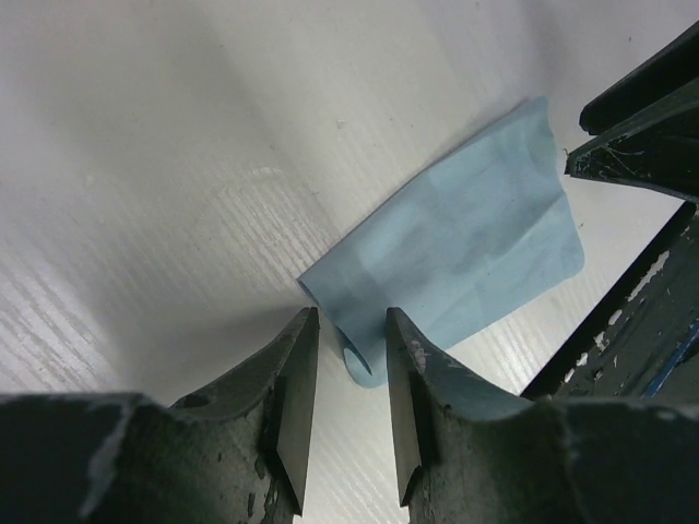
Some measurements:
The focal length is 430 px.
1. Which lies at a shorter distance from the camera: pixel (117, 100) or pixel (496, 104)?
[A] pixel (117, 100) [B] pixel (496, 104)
[A] pixel (117, 100)
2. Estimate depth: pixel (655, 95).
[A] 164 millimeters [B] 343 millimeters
[A] 164 millimeters
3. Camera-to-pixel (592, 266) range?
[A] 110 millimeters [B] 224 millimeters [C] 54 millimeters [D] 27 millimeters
[B] 224 millimeters
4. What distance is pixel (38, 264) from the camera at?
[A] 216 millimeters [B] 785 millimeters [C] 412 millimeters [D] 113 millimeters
[D] 113 millimeters
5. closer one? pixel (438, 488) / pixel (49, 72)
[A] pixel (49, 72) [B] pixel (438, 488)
[B] pixel (438, 488)
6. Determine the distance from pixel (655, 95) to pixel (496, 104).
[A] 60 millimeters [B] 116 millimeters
[A] 60 millimeters
